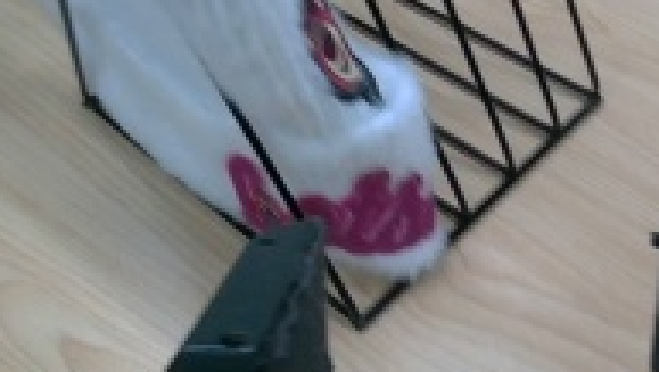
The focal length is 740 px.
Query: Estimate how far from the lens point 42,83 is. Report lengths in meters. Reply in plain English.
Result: The camera sees point 42,83 at a depth of 0.397 m.
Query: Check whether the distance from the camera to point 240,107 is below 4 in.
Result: No
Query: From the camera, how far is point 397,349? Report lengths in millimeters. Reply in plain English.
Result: From where the picture was taken, point 397,349 is about 269 mm away.
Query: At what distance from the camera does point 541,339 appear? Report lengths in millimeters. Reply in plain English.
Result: Relative to the camera, point 541,339 sits at a depth of 262 mm.
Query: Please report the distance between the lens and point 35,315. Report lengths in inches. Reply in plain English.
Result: The range from the camera to point 35,315 is 11.9 in.
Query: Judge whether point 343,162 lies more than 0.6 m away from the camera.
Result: No
